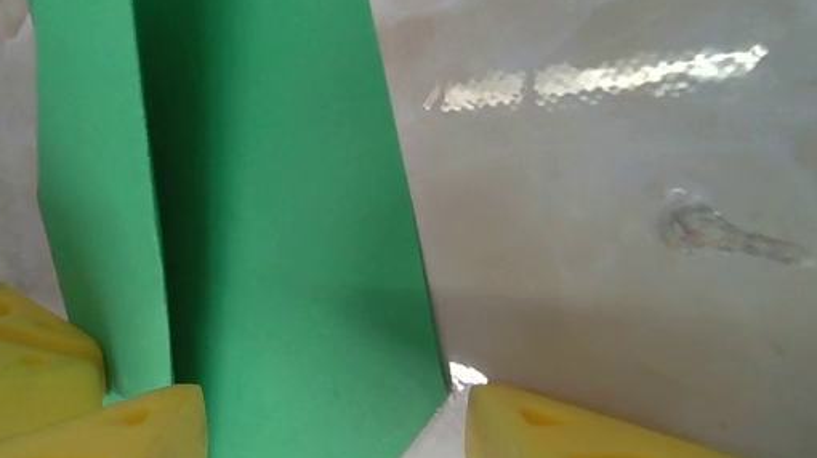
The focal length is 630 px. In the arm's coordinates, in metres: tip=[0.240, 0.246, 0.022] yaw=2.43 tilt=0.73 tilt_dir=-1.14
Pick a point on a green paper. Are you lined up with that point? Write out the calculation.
Green paper: pixel (96, 192)
Where the gripper would land, going straight down: (388, 380)
Error right in the image ≈ -0.058 m
Error up in the image ≈ 0.027 m
Image right, in the arm's axes = (cos(yaw), sin(yaw)) = (cos(2.43), sin(2.43)) = (-0.757, 0.653)
Image up, in the arm's axes = (-sin(yaw), cos(yaw)) = (-0.653, -0.757)
Move = error right · image right + error up · image up = -0.058 · (-0.757, 0.653) + 0.027 · (-0.653, -0.757) = (0.026, -0.058) m
Target = tip + move = (0.240, 0.246) + (0.026, -0.058) = (0.266, 0.188) m
Distance to move = √(0.026² + (-0.058)²) = 0.064 m
Lined up (within 0.02 m)? 0.064 ≥ 0.02, so no
